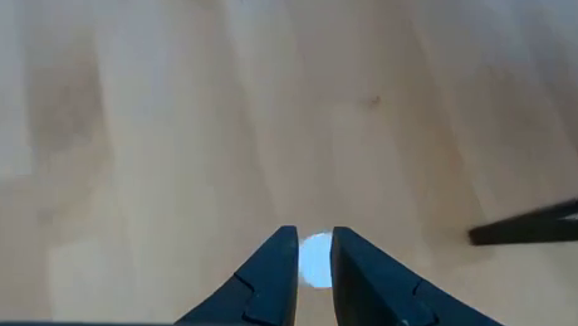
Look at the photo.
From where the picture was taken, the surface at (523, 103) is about 13 in away.
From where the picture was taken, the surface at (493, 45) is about 13 in away.
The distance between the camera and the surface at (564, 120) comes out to 13 in.
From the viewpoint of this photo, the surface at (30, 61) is 11 in away.
